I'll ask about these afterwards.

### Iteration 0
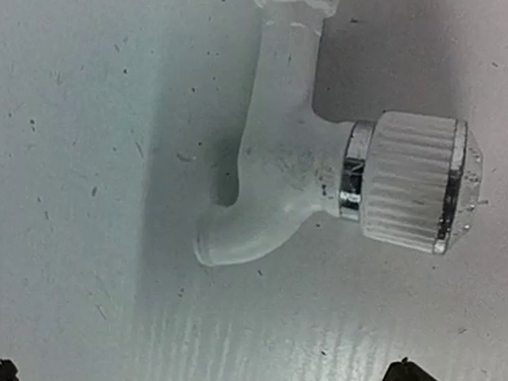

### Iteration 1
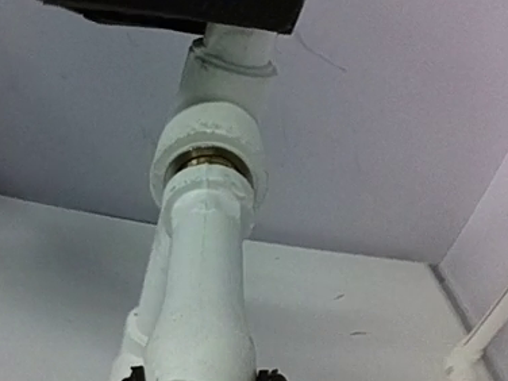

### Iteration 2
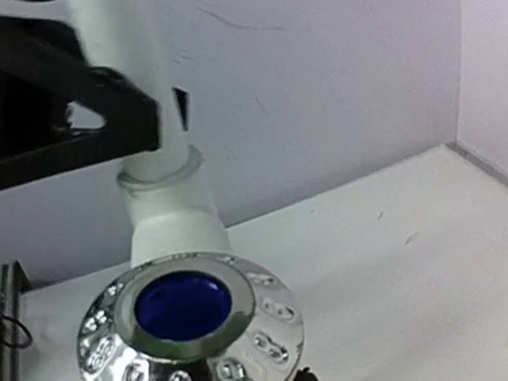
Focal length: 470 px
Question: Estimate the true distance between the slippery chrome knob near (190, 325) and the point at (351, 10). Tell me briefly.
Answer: Around 60 cm.

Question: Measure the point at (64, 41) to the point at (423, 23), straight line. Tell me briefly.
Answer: Somewhere around 62 cm.

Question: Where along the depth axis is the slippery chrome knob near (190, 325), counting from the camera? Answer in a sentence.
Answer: The camera is 8 cm from the slippery chrome knob near (190, 325).

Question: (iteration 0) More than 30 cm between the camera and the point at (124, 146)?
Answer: no

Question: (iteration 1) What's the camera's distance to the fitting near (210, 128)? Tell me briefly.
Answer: Somewhere near 14 cm.

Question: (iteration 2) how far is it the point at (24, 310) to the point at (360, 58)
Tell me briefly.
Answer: Somewhere around 58 cm.

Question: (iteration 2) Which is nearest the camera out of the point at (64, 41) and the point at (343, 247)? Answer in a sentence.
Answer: That would be the point at (64, 41).

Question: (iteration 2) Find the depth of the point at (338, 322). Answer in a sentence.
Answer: The point at (338, 322) sits about 49 cm away.

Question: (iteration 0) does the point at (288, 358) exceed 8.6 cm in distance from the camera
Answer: yes

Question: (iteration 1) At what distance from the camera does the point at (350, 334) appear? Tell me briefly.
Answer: Around 54 cm.

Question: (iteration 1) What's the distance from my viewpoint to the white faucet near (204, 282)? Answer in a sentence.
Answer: It's about 10 cm away.

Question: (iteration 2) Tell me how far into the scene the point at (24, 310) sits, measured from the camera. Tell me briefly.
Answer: Approximately 57 cm.

